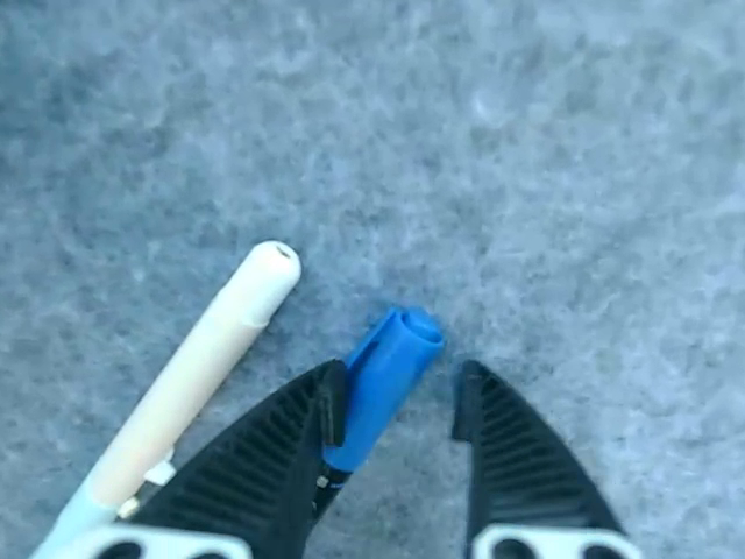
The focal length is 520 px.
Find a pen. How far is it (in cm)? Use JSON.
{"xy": [241, 309], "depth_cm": 10.8}
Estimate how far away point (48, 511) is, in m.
0.146
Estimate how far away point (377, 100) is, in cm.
10.1
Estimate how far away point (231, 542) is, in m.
0.073
